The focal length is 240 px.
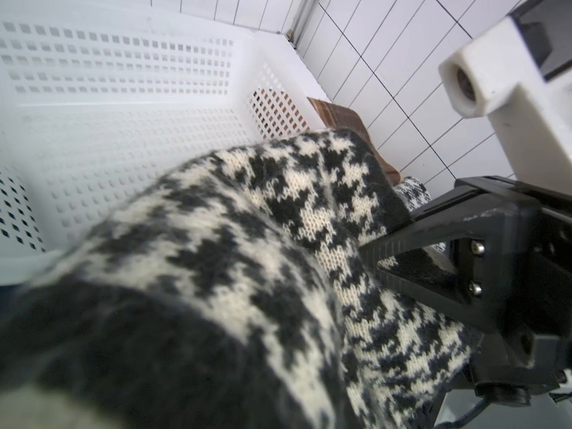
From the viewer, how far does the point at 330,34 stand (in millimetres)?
622

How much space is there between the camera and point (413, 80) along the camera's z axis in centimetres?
52.4

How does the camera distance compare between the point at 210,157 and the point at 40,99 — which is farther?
the point at 40,99

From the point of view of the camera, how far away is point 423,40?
0.489m

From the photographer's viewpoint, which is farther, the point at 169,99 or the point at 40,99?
the point at 169,99

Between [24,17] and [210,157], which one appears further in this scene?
[24,17]

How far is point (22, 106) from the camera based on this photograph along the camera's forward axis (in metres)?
0.268

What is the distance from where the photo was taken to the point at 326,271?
11.2cm

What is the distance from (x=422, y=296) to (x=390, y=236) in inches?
1.27

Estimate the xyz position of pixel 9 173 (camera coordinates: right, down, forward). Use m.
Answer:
(-0.263, -0.036, 0.229)

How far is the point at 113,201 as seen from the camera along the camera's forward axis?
27.3cm

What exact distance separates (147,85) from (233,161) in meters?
0.340

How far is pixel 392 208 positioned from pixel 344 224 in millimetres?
27

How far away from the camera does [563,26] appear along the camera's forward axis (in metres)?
0.080

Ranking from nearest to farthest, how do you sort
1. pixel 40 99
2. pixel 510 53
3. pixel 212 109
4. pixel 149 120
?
1. pixel 510 53
2. pixel 40 99
3. pixel 149 120
4. pixel 212 109

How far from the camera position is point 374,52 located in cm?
56.1

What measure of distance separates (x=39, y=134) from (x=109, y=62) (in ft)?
0.373

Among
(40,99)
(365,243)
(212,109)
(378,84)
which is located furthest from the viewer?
(378,84)

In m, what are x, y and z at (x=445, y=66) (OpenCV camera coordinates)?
(0.073, -0.064, 0.109)

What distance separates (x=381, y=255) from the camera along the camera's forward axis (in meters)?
0.120

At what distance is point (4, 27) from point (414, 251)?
1.291ft

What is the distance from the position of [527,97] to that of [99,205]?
1.126 ft

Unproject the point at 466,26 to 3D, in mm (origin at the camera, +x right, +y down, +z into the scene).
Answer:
(332, -325, 437)
